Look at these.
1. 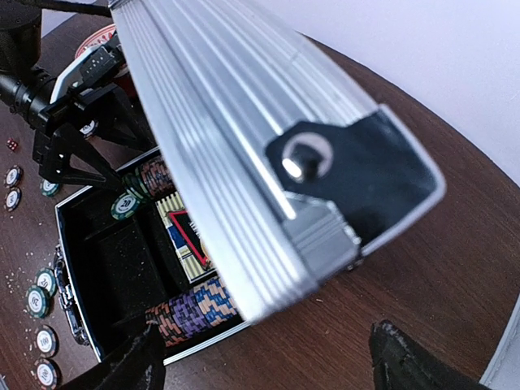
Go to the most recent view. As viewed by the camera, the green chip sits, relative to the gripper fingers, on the left.
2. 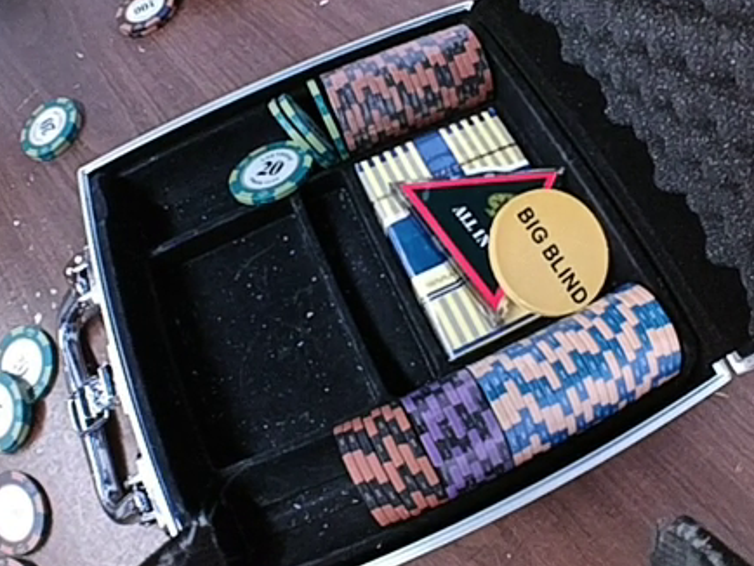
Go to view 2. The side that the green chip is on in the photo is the left.
